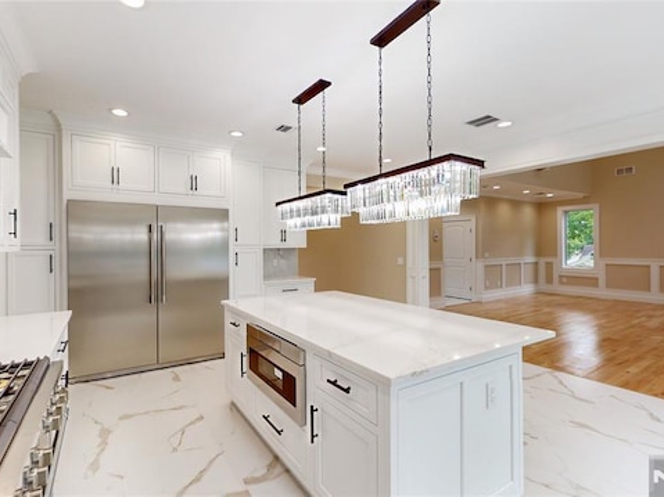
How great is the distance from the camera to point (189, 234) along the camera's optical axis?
12.1ft

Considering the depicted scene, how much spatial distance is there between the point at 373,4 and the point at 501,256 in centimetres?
834

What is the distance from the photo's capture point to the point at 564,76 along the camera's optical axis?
2.82m

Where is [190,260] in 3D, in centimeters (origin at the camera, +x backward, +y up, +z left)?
(-371, -13, 154)

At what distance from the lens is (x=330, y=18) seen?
196cm

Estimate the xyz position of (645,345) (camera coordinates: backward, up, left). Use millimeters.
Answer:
(-4942, -1215, -3873)

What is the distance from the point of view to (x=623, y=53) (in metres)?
2.52

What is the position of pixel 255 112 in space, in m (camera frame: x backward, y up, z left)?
(-3.22, 1.25, 0.72)

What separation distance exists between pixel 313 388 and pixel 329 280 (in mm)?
5692

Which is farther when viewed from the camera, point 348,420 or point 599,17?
point 599,17

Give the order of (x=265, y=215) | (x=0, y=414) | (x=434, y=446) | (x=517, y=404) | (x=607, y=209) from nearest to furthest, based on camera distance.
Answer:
(x=0, y=414) → (x=434, y=446) → (x=517, y=404) → (x=265, y=215) → (x=607, y=209)

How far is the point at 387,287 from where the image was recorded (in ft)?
21.1

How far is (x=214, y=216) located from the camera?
12.7 ft

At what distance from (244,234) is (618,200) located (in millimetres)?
8662

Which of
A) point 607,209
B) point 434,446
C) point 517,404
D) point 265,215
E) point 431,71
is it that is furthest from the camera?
point 607,209

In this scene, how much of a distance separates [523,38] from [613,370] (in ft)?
11.4

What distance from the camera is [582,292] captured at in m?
9.29

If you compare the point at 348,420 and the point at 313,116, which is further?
the point at 313,116

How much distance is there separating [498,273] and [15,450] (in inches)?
376

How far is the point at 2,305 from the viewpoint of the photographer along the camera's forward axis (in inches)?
109

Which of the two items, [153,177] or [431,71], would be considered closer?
[431,71]

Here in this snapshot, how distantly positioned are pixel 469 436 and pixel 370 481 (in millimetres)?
488

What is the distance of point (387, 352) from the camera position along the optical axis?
1.54 meters
